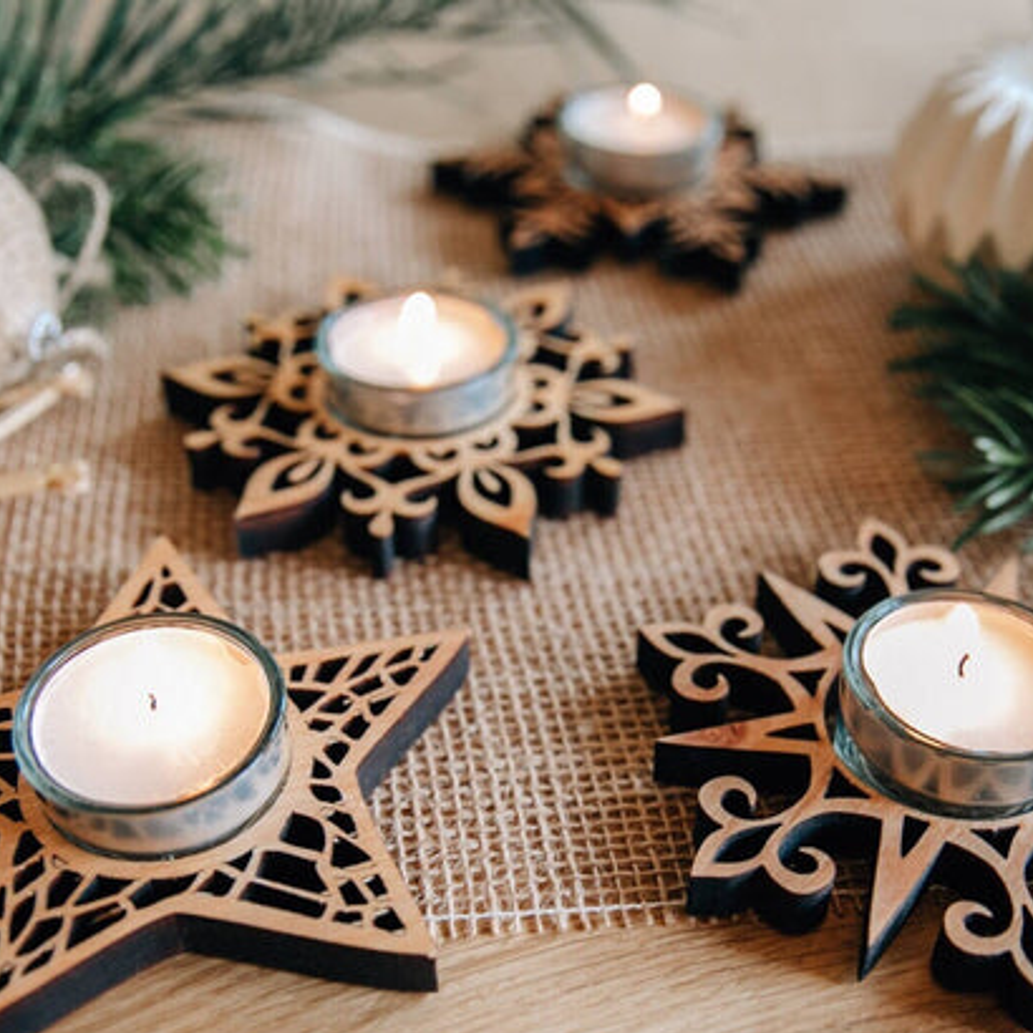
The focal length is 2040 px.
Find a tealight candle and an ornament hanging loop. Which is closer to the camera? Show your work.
Tealight candle: pixel (154, 734), depth ≈ 31.2 cm
Ornament hanging loop: pixel (91, 225), depth ≈ 41.5 cm
Depths: 31.2 < 41.5
Answer: tealight candle
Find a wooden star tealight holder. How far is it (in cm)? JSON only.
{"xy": [185, 898], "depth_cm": 30.0}
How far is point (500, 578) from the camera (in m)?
0.373
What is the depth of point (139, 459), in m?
0.394
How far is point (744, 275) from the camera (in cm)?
45.5
